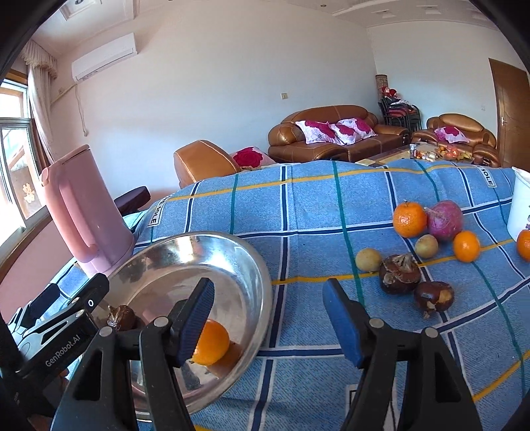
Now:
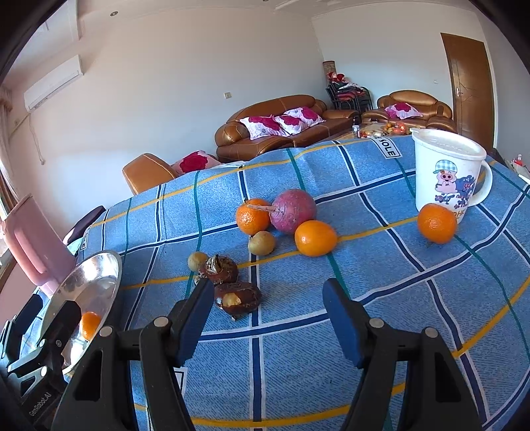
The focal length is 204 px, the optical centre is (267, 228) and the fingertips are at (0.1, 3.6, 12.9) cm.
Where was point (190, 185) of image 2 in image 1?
[328, 174]
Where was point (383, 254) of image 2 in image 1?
[502, 265]
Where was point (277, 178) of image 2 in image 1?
[419, 186]
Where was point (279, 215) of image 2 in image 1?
[443, 222]
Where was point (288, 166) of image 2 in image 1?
[423, 177]
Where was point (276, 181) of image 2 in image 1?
[418, 189]
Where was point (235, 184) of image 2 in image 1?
[383, 184]
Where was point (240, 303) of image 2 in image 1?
[450, 299]
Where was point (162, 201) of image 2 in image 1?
[291, 184]
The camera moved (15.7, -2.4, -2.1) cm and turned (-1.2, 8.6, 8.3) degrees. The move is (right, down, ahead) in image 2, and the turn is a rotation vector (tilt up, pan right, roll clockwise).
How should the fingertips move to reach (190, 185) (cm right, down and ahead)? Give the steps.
Match in image 1: (328, 174)
Lens distortion: too large to triangulate
Estimated depth ≈ 30.4 cm
Right of the camera ≈ -12.3 cm
Down from the camera ≈ -6.8 cm
Offset = (right, down, depth) - fingertips = (-12.3, -6.8, 30.4) - (0.1, 3.6, 12.9) = (-12.4, -10.4, 17.5) cm
Between the fingers? no
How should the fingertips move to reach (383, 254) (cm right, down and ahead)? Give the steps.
Match in image 1: (502, 265)
Lens distortion: too large to triangulate
Estimated depth ≈ 17.5 cm
Right of the camera ≈ 11.3 cm
Down from the camera ≈ 2.6 cm
Offset = (right, down, depth) - fingertips = (11.3, 2.6, 17.5) - (0.1, 3.6, 12.9) = (11.2, -1.0, 4.6) cm
Between the fingers? no
